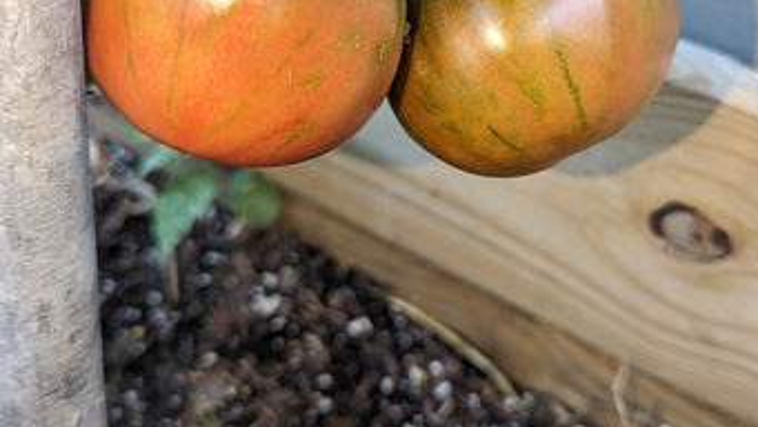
In this picture, how far from the camera is the tomato at (243, 12)? About 14.3 inches.
For this image, determine the depth of the tomato cluster. About 14.7 inches.
Looking from the camera, how much further away is the surface at (27, 425) than the surface at (203, 83)? About 4.1 inches.
What is the distance between the camera and the surface at (3, 263)? About 16.6 inches.
What distance separates the tomato cluster at (345, 36) from the tomato at (243, 12)? About 0.9 inches.
